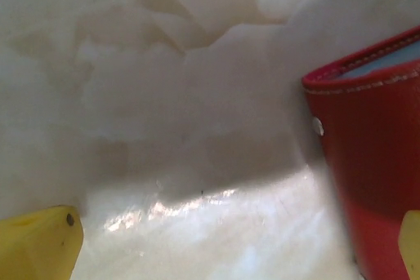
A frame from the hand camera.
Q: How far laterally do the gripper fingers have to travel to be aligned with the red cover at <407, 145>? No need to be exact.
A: Right 5 centimeters
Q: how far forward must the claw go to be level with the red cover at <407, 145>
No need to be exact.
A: 1 centimeter
